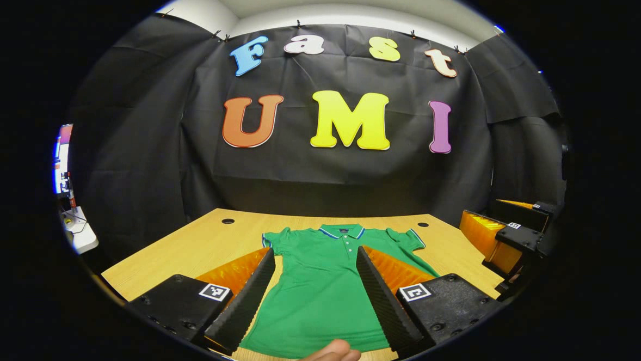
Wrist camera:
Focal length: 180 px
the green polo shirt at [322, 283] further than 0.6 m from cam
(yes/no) No.
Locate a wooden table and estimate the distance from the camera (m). [202, 245], 0.39 m
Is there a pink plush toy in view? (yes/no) No.
